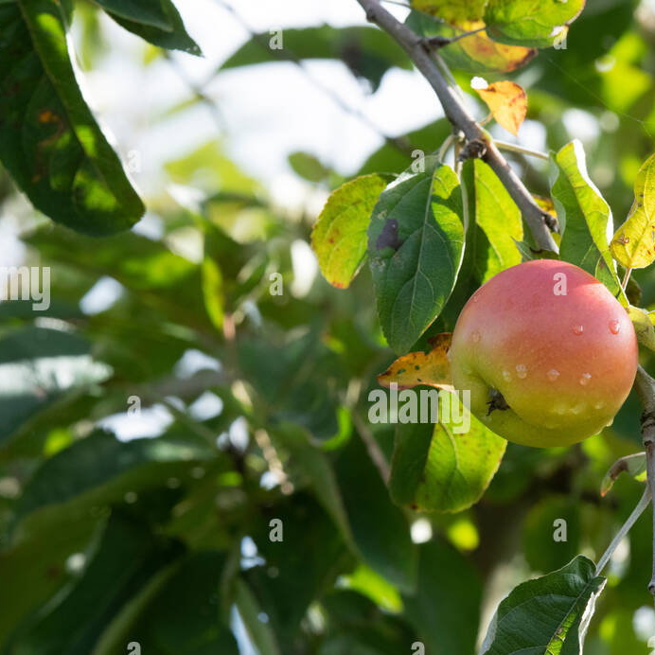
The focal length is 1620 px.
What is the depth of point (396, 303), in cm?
59.6
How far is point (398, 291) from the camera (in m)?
0.60
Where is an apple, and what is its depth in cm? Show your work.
Position in the image: (542, 353)
Opposite edges: (467, 307), (624, 400)
Size in pixels = √((624 − 467)² + (400 − 307)²) = 182 px
Real size ≈ 6.4 cm
Depth = focal length × real size / size in pixels = 1620 × 6.4 / 182 = 57.0 cm
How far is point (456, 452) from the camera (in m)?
0.67
